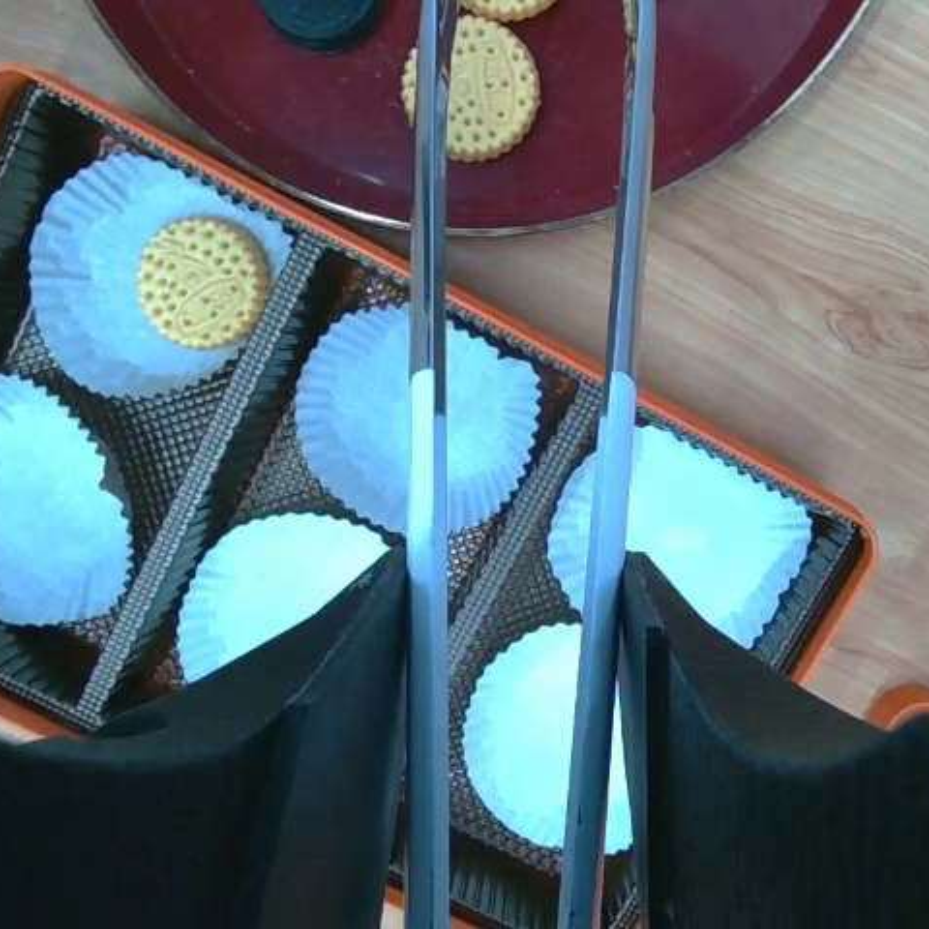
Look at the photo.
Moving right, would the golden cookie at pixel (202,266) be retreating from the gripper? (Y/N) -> N
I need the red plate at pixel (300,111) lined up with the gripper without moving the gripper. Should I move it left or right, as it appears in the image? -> Right
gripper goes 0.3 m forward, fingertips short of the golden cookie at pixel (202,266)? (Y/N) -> N
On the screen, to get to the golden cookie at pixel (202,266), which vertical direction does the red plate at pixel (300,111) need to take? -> Down
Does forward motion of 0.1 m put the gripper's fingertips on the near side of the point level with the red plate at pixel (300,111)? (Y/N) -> Y
